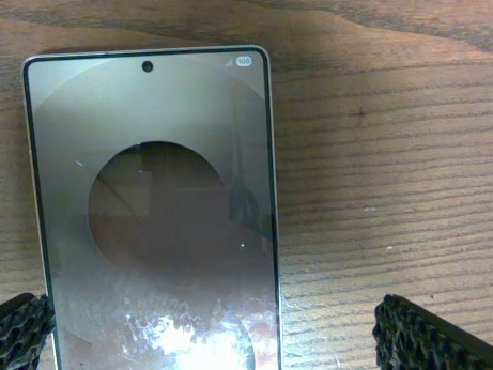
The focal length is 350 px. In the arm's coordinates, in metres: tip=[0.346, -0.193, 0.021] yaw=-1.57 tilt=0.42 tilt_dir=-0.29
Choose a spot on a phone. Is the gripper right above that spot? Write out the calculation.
Phone: pixel (150, 119)
Spot straight below the gripper: (201, 288)
Error right in the picture ≈ -0.017 m
Error up in the picture ≈ 0.056 m
Picture right, in the arm's axes = (cos(yaw), sin(yaw)) = (cos(-1.57), sin(-1.57)) = (0.001, -1.000)
Picture up, in the arm's axes = (-sin(yaw), cos(yaw)) = (1.000, 0.001)
Move = error right × picture right + error up × picture up = -0.017 × (0.001, -1.000) + 0.056 × (1.000, 0.001) = (0.056, 0.017) m
Target = tip + move = (0.346, -0.193) + (0.056, 0.017) = (0.402, -0.176) m
Distance to move = √(0.056² + 0.017²) = 0.059 m
Lined up (within 0.02 m)? 0.059 ≥ 0.02, so no
